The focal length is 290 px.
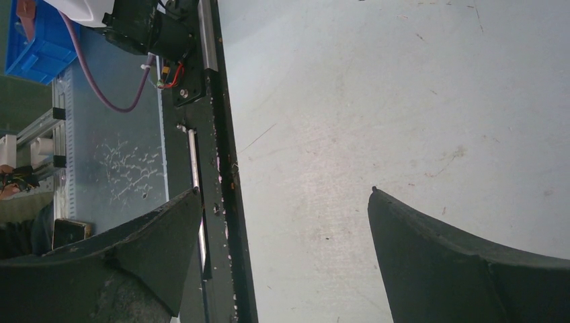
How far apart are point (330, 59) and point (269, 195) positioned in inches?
7.28

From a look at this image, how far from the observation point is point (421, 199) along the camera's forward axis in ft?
0.924

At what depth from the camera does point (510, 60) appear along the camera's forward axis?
0.251m

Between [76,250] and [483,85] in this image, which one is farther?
[483,85]

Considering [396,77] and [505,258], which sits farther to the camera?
[396,77]

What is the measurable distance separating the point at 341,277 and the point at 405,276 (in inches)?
9.21

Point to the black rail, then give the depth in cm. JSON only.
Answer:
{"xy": [216, 134], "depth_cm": 43.6}

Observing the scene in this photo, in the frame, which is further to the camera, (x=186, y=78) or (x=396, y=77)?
(x=186, y=78)

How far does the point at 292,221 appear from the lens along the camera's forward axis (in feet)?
1.175

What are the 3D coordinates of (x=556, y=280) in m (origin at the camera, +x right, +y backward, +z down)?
(0.044, -0.047, 0.019)

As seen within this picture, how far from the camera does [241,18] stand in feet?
1.405

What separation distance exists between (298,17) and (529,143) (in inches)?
11.28

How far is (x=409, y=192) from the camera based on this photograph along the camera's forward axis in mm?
289

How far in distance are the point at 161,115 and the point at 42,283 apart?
50.0 cm

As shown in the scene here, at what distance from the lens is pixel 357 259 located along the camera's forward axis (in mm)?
311

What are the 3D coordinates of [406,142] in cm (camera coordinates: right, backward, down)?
(12.1, -29.3, -1.9)

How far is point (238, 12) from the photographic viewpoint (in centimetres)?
43.3

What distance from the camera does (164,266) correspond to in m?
0.101
